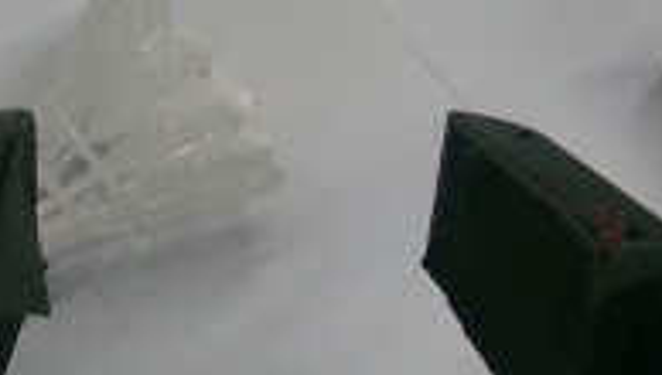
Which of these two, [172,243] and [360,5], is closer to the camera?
[172,243]

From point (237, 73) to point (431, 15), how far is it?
6.8cm

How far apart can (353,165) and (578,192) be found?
0.123m

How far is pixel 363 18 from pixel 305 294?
9.1 cm

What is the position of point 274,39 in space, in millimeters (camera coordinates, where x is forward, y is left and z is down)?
(221, 17, -44)

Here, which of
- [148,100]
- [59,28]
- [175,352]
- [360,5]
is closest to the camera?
[148,100]

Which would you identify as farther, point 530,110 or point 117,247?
point 530,110

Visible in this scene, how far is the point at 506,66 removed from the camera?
0.245m

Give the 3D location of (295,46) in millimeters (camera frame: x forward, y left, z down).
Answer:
(222, 11, -42)

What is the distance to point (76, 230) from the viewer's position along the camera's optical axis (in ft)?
0.528

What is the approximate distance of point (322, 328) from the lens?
0.191 metres

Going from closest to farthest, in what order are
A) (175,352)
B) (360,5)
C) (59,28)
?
1. (175,352)
2. (59,28)
3. (360,5)

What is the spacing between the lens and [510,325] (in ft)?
0.319

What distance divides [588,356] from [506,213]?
0.020 meters

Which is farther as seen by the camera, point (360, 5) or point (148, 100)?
point (360, 5)

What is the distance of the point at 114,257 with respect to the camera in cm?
18.0

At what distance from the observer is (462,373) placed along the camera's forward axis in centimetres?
20.0

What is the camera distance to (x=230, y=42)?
0.215 meters

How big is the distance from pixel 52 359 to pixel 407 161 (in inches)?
4.42

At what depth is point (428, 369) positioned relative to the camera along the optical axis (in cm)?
19.7

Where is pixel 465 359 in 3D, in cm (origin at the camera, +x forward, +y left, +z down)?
(20.2, -3.4, 4.5)

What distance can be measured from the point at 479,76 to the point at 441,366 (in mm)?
92

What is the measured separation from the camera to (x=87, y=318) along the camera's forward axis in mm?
172
